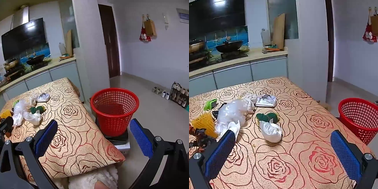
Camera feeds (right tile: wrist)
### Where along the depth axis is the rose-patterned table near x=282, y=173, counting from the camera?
Roughly 7.9 inches

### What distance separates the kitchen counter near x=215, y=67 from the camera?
Roughly 36.4 inches

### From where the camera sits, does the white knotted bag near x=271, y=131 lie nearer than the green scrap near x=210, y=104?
Yes

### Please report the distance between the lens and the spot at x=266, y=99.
Roughly 17.0 inches

